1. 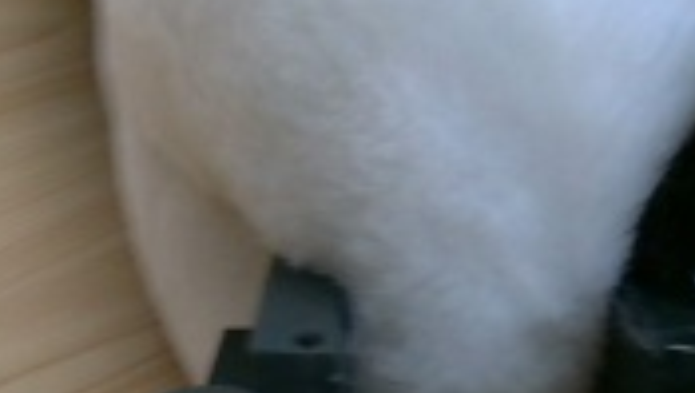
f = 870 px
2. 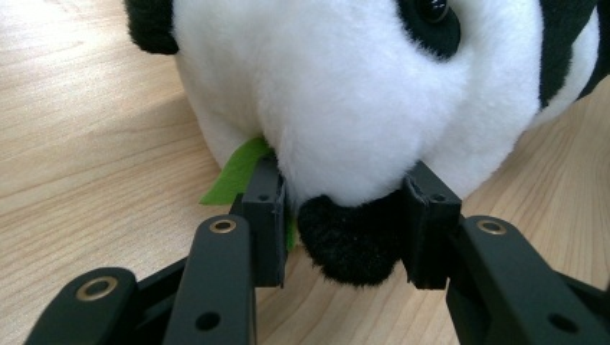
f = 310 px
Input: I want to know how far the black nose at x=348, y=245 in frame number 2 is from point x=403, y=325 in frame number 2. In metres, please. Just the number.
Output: 0.068
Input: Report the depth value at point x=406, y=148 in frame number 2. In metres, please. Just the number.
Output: 0.081
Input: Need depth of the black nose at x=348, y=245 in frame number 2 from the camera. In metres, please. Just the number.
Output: 0.080
